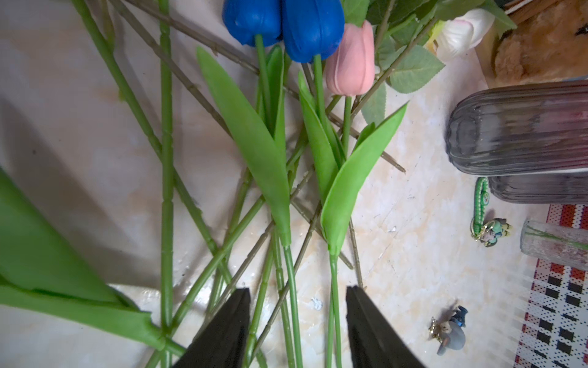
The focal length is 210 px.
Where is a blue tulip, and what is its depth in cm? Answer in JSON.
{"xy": [250, 17], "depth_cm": 10.8}
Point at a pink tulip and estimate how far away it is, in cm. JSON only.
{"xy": [350, 69], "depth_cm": 13.5}
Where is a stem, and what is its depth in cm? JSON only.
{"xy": [264, 78], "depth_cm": 12.4}
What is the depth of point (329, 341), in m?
0.200
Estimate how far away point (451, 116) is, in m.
0.274
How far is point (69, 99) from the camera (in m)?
0.104
